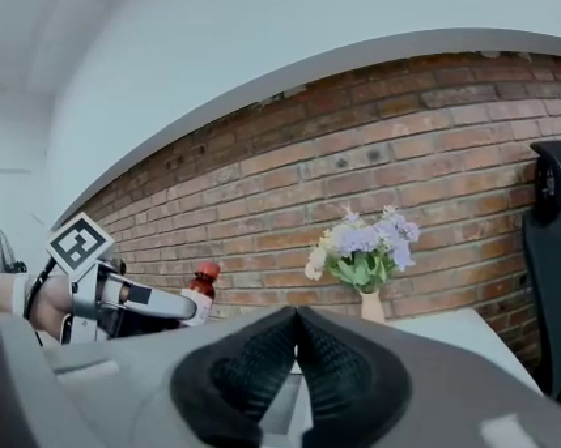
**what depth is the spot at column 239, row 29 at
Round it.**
Around 38 centimetres.

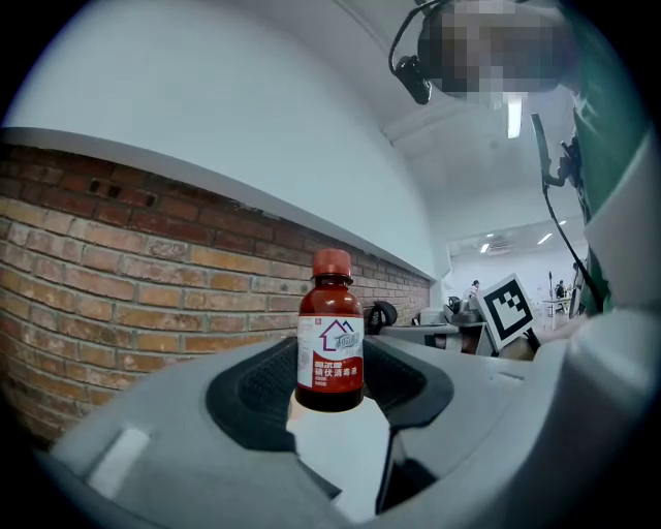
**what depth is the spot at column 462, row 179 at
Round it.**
Around 200 centimetres.

